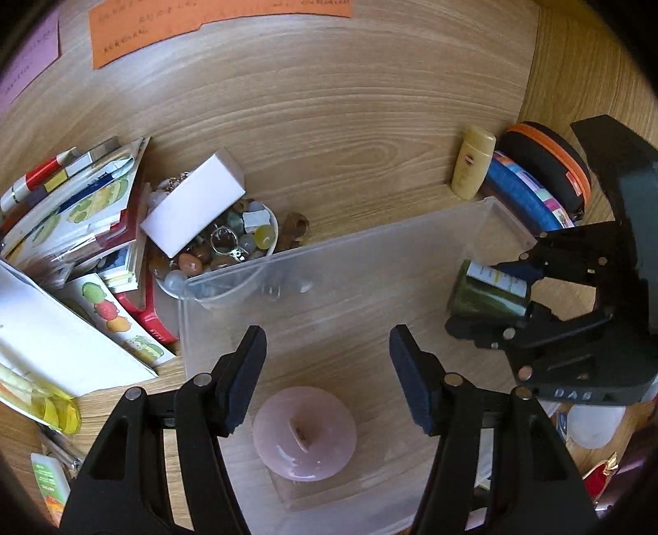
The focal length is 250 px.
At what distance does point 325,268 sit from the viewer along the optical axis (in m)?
0.175

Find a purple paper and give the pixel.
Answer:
[29,66]

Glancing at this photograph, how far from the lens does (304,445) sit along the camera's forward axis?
0.104 m

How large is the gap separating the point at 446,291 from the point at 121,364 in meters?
0.284

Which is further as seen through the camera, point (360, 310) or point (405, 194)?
point (405, 194)

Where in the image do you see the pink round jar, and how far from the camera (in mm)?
(304, 431), 111 mm

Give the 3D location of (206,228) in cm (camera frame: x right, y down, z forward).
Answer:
(-8.6, -2.7, 16.3)

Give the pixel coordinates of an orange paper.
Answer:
(203, 11)

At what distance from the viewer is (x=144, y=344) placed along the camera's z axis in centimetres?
14.5

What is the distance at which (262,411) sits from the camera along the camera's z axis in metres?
0.124

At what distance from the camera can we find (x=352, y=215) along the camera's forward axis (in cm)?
28.4

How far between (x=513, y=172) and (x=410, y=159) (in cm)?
14.2

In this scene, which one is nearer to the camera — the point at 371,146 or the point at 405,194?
the point at 371,146

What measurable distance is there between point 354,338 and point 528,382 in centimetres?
13.3

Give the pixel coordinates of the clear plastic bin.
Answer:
[329,255]

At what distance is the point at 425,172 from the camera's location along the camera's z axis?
0.303 meters

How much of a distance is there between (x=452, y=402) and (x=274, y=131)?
22.3 centimetres

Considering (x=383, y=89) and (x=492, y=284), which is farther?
(x=383, y=89)

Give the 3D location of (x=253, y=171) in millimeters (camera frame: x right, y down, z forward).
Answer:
(-69, -87, 214)

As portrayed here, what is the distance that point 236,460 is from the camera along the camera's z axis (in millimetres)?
130

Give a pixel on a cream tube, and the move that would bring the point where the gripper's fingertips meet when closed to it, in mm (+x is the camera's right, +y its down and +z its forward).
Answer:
(472, 163), offset (182, -166, 134)

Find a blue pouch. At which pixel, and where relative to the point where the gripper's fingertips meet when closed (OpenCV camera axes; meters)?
(522, 195), offset (0.238, -0.122, 0.104)

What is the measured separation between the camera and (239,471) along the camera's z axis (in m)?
0.125
